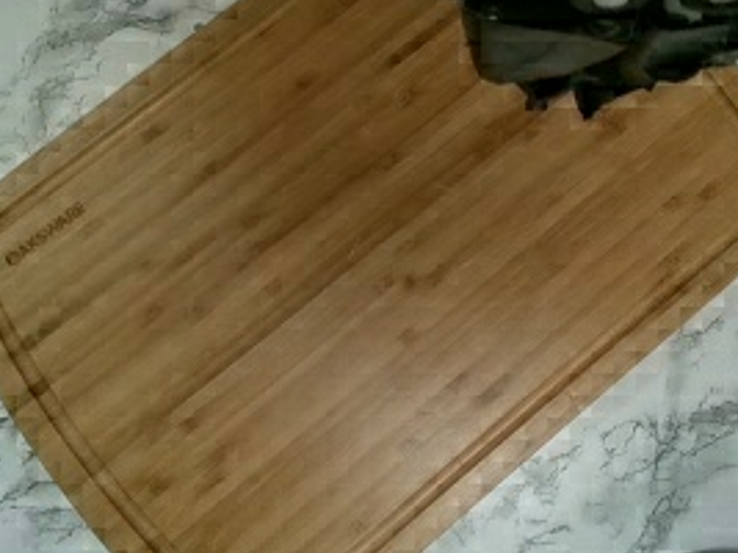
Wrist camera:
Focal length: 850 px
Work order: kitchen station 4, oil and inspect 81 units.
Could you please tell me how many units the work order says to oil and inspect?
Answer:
81 units
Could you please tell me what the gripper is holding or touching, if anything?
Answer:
The gripper doesn't appear to be holding anything.
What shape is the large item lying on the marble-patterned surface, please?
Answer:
Flat and rectangular
what is distance between the spot at pixel (653, 374) and the board at (371, 305)
Answer:
My estimate is 0.157 m.
Camera-to-board at (371, 305) range?
Answer:
Its depth is about 0.454 m.
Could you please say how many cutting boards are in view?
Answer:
There is one cutting board in view.
Estimate the camera's range to the spot at pixel (17, 449).
Answer:
Its depth is about 0.467 m.
